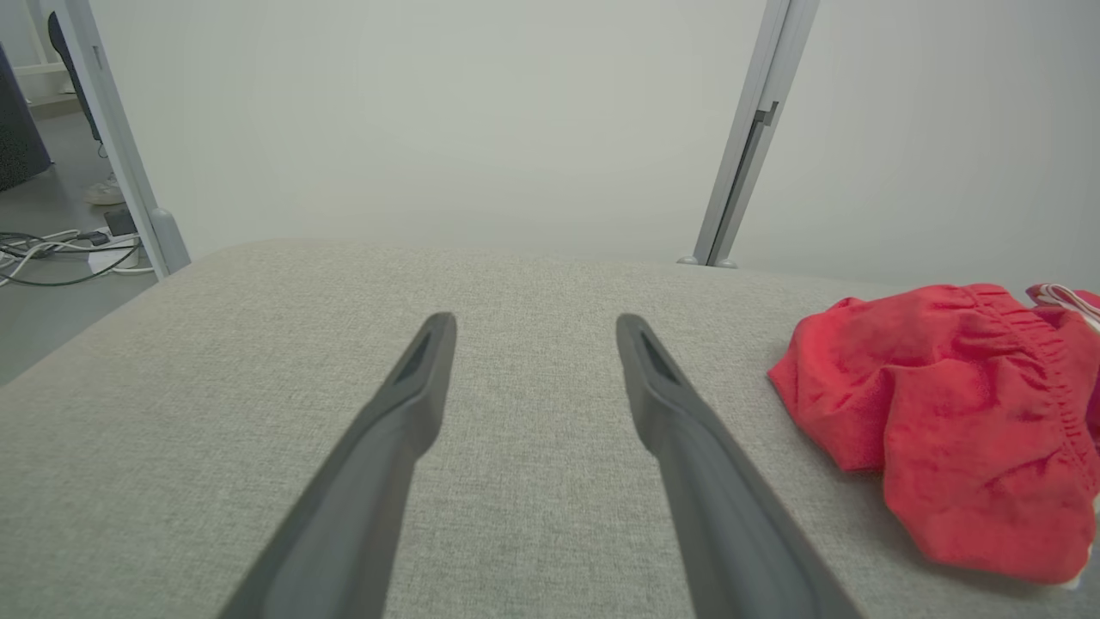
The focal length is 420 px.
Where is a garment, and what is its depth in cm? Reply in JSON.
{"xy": [933, 379], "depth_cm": 18.6}
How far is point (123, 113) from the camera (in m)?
0.659
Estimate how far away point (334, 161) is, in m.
0.684
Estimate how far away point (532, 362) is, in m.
0.280
